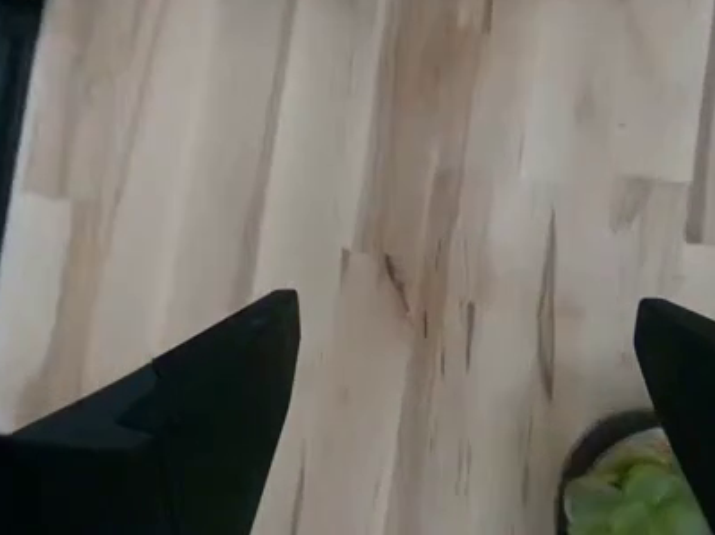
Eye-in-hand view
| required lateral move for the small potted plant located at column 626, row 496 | Right |
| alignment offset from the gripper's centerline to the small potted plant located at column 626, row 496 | Right: 7.2 cm, down: 12.6 cm |
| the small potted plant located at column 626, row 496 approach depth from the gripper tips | 8.0 cm |
